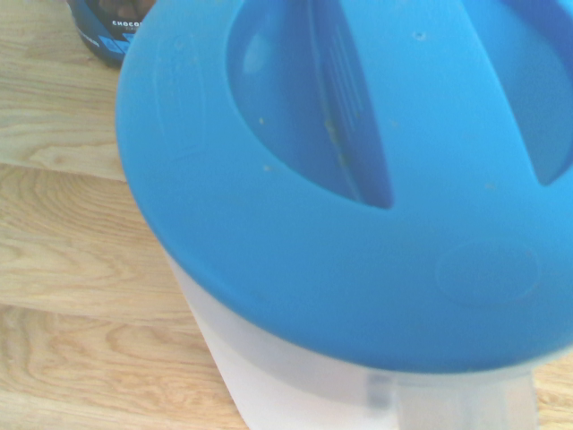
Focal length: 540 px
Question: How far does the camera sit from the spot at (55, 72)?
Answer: The depth is 17.0 in.

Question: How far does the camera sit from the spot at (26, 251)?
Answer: The depth is 14.1 in.

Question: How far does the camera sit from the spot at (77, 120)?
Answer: The depth is 16.1 in.

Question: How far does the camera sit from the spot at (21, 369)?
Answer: The depth is 12.7 in.

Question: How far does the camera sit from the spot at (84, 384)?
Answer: The depth is 12.6 in.

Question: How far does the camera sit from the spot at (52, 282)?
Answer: The depth is 13.8 in.

